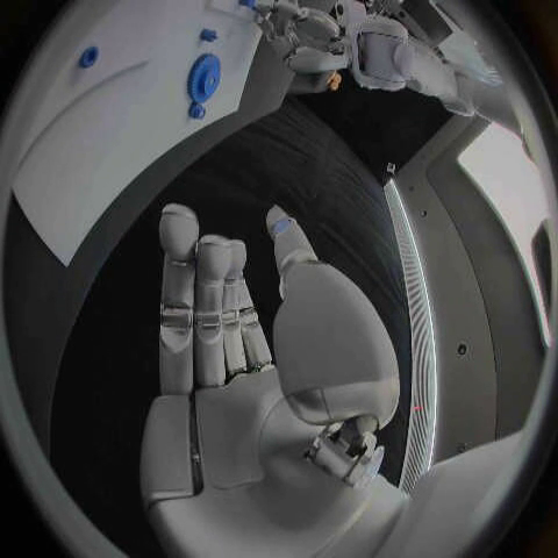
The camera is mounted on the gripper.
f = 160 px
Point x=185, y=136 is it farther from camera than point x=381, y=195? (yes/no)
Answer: no
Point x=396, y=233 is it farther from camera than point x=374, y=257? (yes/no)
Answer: yes
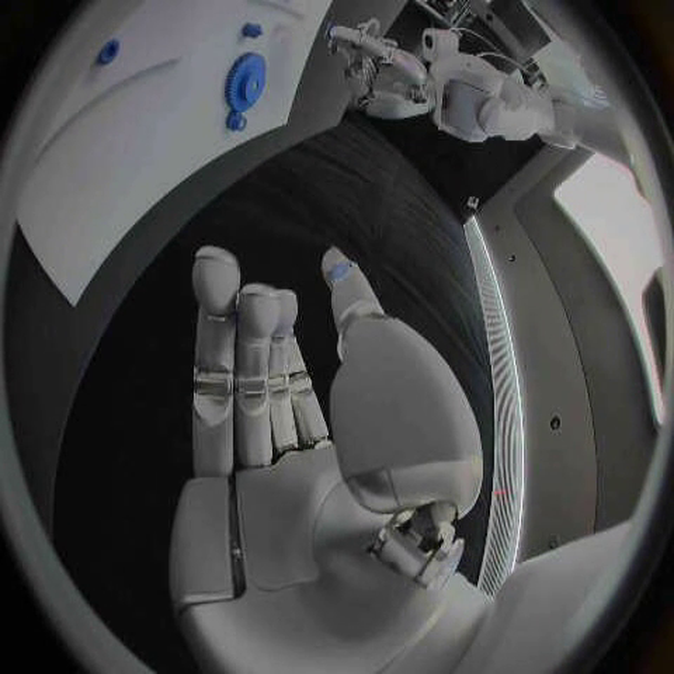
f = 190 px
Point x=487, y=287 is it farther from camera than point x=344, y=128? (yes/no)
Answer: yes
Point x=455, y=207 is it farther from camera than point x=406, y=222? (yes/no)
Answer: yes
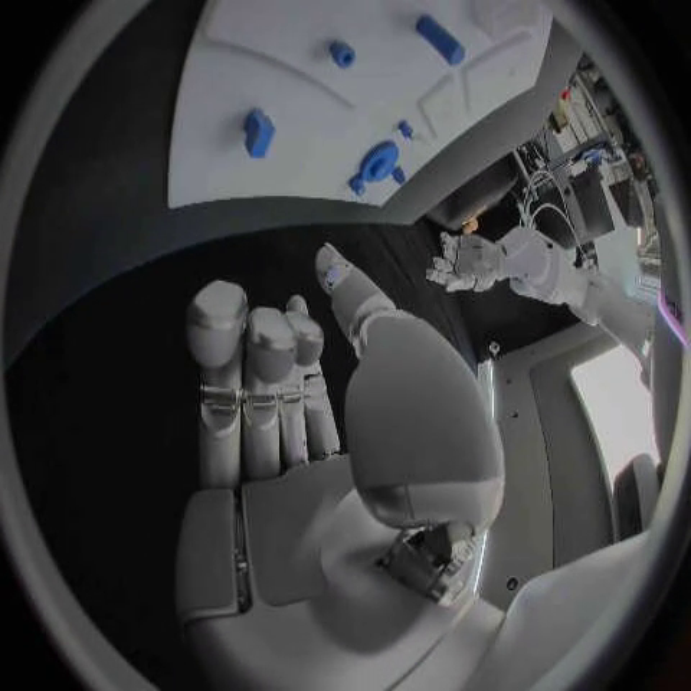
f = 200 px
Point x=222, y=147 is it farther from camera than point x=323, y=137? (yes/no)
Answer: no
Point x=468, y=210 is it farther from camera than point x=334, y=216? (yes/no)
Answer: yes
